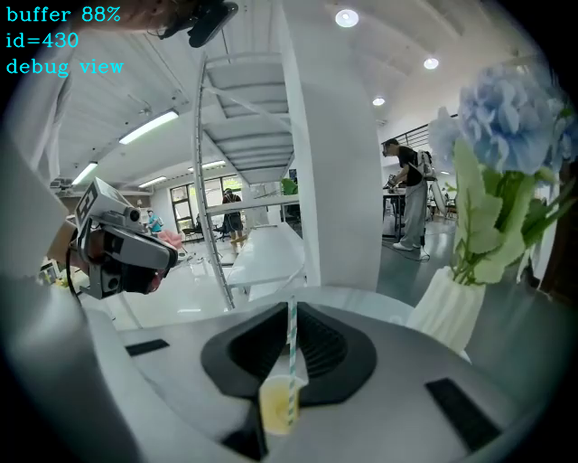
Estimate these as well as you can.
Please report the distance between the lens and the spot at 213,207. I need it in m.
0.57 m
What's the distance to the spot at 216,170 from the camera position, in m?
4.15 m
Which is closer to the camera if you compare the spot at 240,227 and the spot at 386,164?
the spot at 240,227
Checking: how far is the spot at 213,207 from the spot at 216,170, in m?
4.69 m
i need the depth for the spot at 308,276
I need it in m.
0.60 m
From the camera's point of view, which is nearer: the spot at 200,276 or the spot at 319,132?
the spot at 319,132
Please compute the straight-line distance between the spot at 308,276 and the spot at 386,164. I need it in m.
6.28 m
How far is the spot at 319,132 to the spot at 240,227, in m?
3.54 m
